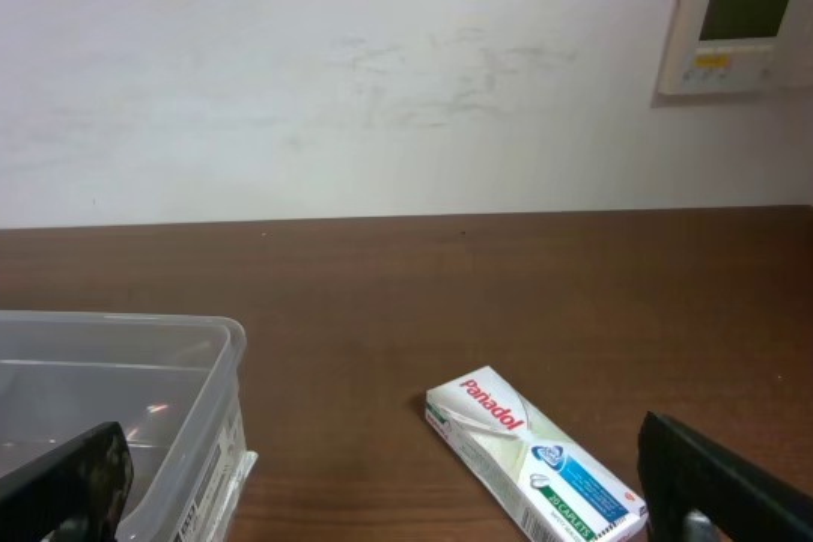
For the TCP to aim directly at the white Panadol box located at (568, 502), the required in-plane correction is 3.9 inches to the right and 5.1 inches down.
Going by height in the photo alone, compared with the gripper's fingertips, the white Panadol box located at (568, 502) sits lower.
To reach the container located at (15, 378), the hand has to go left.
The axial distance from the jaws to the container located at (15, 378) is 6.4 inches.
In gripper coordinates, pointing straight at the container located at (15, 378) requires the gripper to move down.
